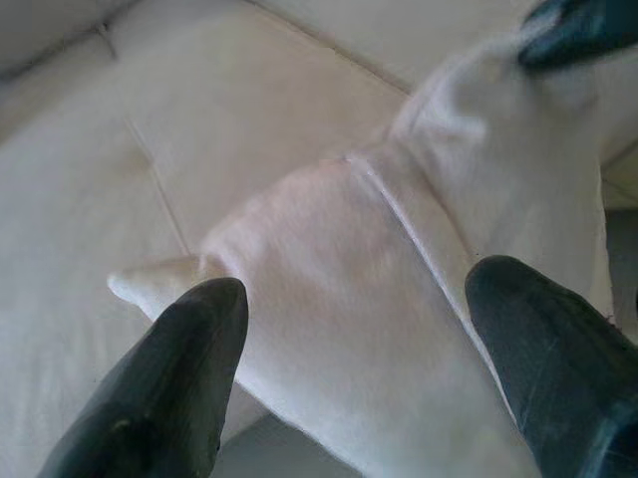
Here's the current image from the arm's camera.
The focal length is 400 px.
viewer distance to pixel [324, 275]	21.2 centimeters.
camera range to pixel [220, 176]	40.9 centimeters.
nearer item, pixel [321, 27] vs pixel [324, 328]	Pixel [324, 328].
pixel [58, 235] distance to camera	44.8 centimeters.
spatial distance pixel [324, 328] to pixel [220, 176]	25.1 centimeters.
